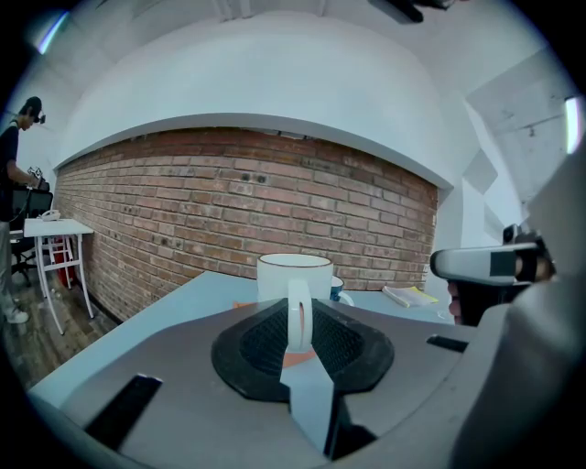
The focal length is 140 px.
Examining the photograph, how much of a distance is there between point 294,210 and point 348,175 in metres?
0.305

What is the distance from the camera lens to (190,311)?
281mm

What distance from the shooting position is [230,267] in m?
0.569

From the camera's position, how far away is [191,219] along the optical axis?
0.546m

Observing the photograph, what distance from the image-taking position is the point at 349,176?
0.595 meters

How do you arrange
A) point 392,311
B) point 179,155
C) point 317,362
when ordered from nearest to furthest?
point 317,362, point 392,311, point 179,155

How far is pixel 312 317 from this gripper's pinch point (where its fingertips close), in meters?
0.020

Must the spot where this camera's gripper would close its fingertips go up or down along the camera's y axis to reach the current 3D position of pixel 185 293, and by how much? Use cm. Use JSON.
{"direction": "down", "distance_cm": 13.4}

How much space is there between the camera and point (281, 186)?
573mm

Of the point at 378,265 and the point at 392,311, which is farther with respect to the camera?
the point at 378,265

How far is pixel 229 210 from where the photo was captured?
0.559 m

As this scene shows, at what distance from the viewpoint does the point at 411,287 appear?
2.141 ft

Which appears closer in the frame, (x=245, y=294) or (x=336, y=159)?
(x=245, y=294)

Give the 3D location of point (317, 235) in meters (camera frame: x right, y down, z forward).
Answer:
(0.098, 0.008, 0.594)

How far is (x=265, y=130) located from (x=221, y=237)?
0.532 meters

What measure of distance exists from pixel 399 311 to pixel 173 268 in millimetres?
1021

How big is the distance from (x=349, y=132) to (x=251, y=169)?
433 millimetres

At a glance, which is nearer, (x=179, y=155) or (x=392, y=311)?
(x=392, y=311)

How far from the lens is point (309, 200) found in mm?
585

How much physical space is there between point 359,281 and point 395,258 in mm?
238

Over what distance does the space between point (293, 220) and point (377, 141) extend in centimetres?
49.1

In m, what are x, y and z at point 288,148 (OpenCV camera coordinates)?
(-0.026, -0.385, 0.567)

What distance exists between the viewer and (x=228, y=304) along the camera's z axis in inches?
14.26

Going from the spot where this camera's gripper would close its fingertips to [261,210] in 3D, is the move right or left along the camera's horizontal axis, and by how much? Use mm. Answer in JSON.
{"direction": "left", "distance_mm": 148}

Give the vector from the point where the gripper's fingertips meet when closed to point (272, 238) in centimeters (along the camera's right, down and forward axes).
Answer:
(-10.2, -3.4, 46.9)

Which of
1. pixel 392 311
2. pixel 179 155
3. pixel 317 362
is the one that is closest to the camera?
pixel 317 362

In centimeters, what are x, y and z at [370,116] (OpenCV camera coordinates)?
(33.0, -51.2, 45.1)
